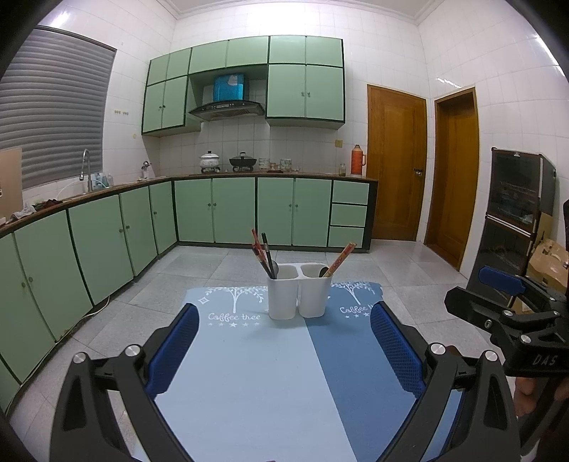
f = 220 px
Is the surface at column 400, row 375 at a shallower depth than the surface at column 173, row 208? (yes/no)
Yes
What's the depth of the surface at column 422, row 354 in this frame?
About 0.07 m from the camera.
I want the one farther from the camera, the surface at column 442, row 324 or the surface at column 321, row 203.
The surface at column 321, row 203, I'd say.
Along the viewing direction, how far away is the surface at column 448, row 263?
Maybe 2.01 m.
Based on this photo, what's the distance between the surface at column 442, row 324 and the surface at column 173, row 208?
Around 2.70 m, point to point.
